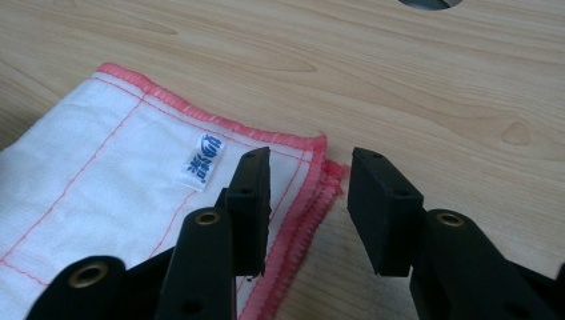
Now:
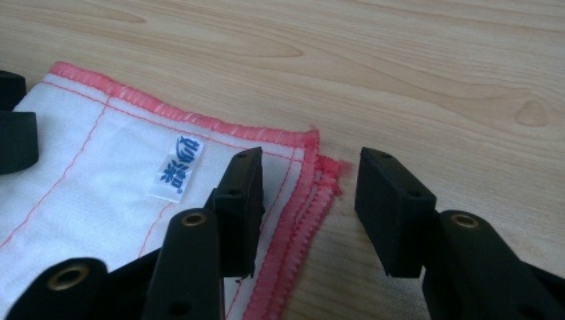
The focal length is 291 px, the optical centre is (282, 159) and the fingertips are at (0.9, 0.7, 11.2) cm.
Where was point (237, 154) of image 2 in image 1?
[245, 154]
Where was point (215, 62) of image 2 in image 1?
[237, 72]
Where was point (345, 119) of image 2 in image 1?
[350, 129]
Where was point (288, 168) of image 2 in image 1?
[297, 167]
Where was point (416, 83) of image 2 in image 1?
[415, 101]
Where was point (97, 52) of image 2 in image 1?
[134, 58]
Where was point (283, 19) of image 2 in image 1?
[299, 38]
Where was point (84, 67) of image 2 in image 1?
[127, 68]
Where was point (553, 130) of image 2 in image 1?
[535, 149]
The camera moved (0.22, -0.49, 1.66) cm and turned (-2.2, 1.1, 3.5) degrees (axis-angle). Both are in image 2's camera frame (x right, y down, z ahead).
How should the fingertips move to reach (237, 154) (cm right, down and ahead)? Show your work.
In image 1: (245, 154)
Lens distortion: small
Corrected for the turn = (245, 154) rotated by (2.2, -1.1, -3.5) degrees = (239, 145)
Shift in y = 145 - 154 = -9 px, too small to triangulate
Depth by eye ≈ 9.1 cm
Right of the camera = (x - centre x) * depth / focal length = (237 - 282) * 9.1 / 291 = -1.4 cm
Down from the camera = (y - centre y) * depth / focal length = (154 - 159) * 9.1 / 291 = -0.2 cm
From the fingertips = (right, down, depth) - fingertips = (-1.4, -0.2, 9.1) - (0.9, 0.7, 11.2) = (-2.3, -0.9, -2.1) cm
Would the fingertips close on that exact spot? maybe
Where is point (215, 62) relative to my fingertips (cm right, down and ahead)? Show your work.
In image 1: (237, 72)
Lens distortion: small
Corrected for the turn = (237, 72) rotated by (2.2, -1.1, -3.5) degrees = (225, 63)
Shift in x = 225 - 215 = 10 px
Pixels from centre = 225 - 282 = -57 px
Depth = (focal length * move right - pixels from centre * move ahead) / shift = (291 * 0.22 - (-57) * 1.66) / 10 = (64.02 - (-94.62)) / 10 = 158.64 / 10 = 15.9 cm
Right of the camera = (x - centre x) * depth / focal length = (215 - 282) * 15.9 / 291 = -3.7 cm
Down from the camera = (y - centre y) * depth / focal length = (62 - 159) * 15.9 / 291 = -5.3 cm
From the fingertips = (right, down, depth) - fingertips = (-3.7, -5.3, 15.9) - (0.9, 0.7, 11.2) = (-4.6, -6.0, 4.7) cm
Would the fingertips close on that exact spot? no
